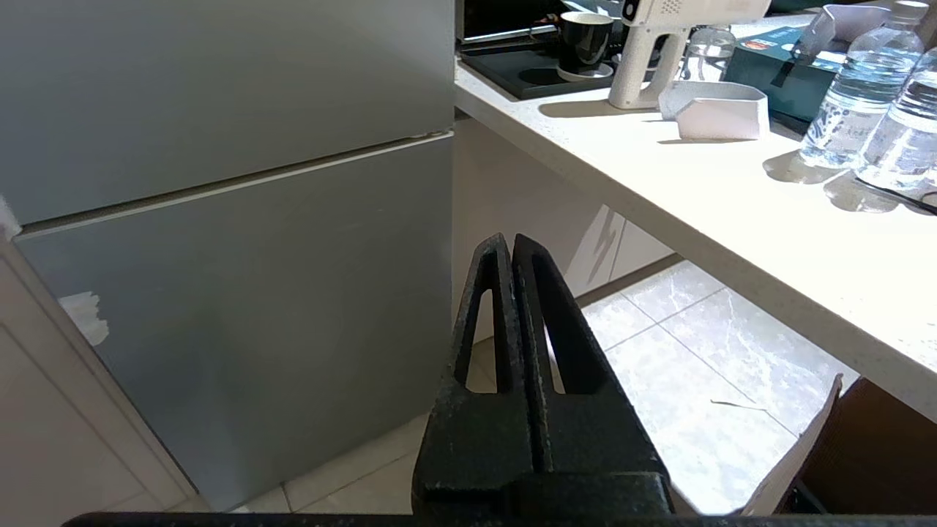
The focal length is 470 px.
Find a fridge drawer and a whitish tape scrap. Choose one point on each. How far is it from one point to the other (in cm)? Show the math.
Fridge drawer: pixel (268, 280), depth ≈ 76.9 cm
Whitish tape scrap: pixel (79, 304), depth ≈ 64.0 cm
Gap across the image ≈ 20.8 cm
Depth gap = 76.9 - 64.0 = 12.9 cm
Distance = √(gap across the image² + depth gap²) = √(20.8² + 12.9²) = 24.5 cm
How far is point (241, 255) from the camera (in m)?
0.719
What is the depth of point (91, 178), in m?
0.567
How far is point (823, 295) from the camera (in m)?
0.427
